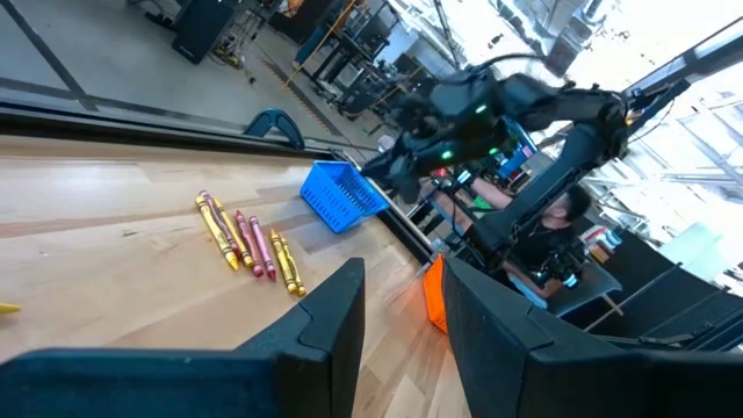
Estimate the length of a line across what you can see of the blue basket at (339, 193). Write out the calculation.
Real size ≈ 10.8 cm
Edges: (313, 164), (363, 220)
Size in pixels = √((363 − 313)² + (220 − 164)²) = 75 px
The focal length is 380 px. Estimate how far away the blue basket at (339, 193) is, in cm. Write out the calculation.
Depth = focal length × real size ÷ size in pixels = 380 × 10.8 ÷ 75 = 54.7 cm
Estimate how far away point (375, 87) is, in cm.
454.6
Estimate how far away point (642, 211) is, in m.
3.930
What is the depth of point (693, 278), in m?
3.304
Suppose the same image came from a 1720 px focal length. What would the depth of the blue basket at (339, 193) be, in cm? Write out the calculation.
Depth = focal length × real size ÷ size in pixels = 1720 × 10.8 ÷ 75 = 247.7 cm
